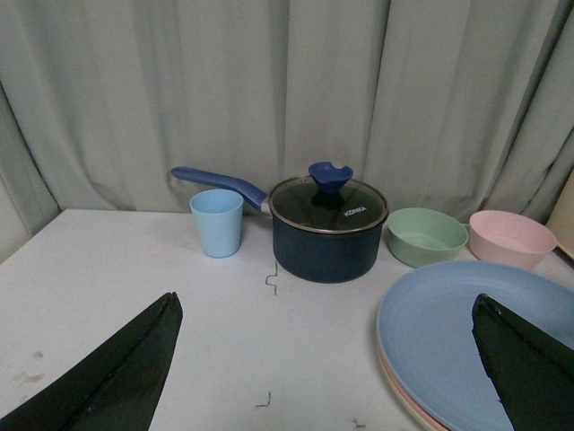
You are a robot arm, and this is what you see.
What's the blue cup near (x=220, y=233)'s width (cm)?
I'd say 6.5 centimetres.

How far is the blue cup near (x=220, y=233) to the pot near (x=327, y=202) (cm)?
Somewhere around 15.9 centimetres.

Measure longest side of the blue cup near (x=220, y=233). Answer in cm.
Roughly 10.2 centimetres.

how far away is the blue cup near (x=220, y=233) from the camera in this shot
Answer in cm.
Approximately 51.0 centimetres.

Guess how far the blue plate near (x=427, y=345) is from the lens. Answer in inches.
Roughly 15.6 inches.

